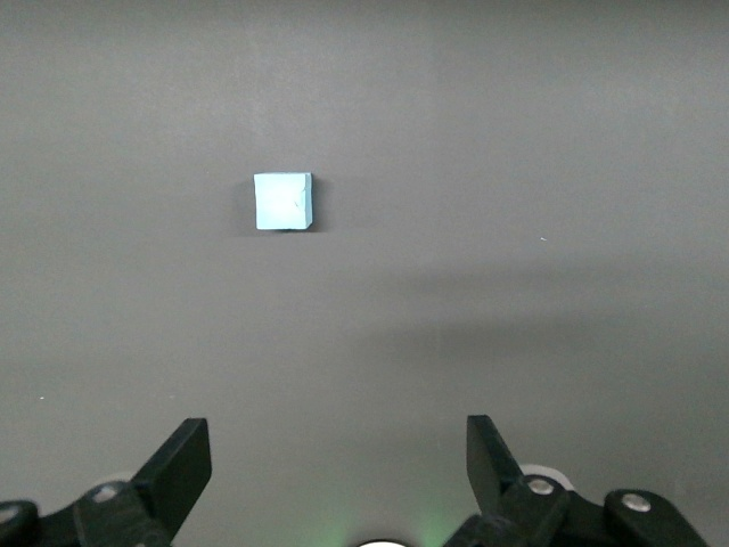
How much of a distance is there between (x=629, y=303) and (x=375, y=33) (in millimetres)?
473

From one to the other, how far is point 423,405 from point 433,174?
0.317m

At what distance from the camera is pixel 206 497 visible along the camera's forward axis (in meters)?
0.664

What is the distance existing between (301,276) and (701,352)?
558 millimetres

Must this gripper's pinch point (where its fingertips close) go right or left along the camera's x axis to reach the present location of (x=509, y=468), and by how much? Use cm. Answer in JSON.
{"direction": "right", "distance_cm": 4.8}

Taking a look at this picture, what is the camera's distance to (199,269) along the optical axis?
1.896 ft

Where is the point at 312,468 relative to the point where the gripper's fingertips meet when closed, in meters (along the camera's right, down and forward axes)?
(-0.072, 0.219, 0.486)

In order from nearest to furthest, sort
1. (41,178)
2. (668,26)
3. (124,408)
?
(668,26) < (41,178) < (124,408)

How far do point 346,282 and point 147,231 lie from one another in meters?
0.265

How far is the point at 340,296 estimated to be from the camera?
0.586m

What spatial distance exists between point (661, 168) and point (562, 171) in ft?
0.406

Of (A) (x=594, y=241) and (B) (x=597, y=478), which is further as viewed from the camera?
(B) (x=597, y=478)

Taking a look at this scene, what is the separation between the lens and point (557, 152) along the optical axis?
0.540 m

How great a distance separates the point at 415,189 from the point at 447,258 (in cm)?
9.7

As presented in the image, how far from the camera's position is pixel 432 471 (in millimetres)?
651

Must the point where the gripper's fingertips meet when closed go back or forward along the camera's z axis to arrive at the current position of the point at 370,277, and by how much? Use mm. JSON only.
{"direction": "forward", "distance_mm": 415}

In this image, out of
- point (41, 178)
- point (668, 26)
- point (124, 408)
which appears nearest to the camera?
point (668, 26)

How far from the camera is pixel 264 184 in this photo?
50.2 centimetres

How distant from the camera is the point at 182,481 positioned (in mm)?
129

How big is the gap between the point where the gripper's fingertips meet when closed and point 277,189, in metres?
0.388

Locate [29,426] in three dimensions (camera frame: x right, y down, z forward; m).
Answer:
(-0.492, 0.215, 0.635)

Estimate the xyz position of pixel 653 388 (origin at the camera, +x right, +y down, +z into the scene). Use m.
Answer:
(0.402, 0.155, 0.617)

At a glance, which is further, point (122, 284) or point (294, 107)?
point (122, 284)

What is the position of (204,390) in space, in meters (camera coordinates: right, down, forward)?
(-0.230, 0.158, 0.620)

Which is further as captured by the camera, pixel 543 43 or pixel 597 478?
pixel 597 478

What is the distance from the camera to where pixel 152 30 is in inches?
19.99

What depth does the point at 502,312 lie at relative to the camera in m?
0.590
